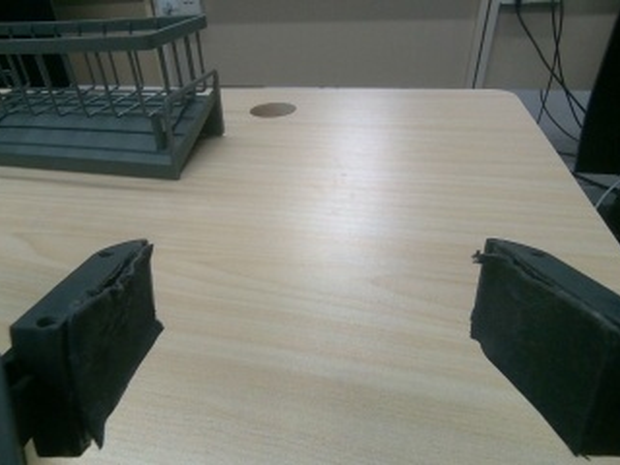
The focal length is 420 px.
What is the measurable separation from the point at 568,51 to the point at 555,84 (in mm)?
103

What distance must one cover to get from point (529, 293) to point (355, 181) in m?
0.234

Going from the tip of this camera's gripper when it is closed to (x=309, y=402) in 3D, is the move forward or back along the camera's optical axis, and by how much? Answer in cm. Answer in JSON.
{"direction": "forward", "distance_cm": 4.9}

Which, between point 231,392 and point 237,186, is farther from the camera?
point 237,186

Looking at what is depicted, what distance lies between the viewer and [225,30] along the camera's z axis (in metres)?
1.572

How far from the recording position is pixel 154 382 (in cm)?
16.9

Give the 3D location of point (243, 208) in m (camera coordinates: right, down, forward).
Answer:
(-0.046, -0.016, 0.283)

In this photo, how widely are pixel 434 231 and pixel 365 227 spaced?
0.041 meters

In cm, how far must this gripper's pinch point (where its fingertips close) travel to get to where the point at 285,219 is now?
15.9

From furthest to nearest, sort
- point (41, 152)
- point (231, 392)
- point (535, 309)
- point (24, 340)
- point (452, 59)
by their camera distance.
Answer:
point (452, 59) → point (41, 152) → point (231, 392) → point (535, 309) → point (24, 340)

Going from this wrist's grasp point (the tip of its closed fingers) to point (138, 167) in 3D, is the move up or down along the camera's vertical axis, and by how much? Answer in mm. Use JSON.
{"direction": "up", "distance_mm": 58}

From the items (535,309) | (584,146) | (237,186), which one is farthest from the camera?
(584,146)

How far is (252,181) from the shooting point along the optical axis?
1.034ft

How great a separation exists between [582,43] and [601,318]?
1672mm

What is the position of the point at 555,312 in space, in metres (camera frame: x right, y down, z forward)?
(0.042, 0.014, 0.076)

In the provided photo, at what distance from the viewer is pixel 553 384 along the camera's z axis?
7.7 cm

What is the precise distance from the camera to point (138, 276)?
0.082 m

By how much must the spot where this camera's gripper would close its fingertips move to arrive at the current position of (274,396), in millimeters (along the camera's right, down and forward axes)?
(-14, 58, 51)

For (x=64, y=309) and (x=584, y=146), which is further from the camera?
(x=584, y=146)

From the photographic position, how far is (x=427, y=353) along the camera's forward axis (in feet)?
0.595

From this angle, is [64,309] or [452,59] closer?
[64,309]

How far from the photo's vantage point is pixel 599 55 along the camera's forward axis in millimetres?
1406

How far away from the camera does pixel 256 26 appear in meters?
1.546

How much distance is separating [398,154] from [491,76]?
1.382 metres

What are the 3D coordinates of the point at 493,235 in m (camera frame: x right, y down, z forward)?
(0.105, 0.002, 0.251)

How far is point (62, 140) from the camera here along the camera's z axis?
0.345 m

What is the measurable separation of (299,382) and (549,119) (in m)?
1.693
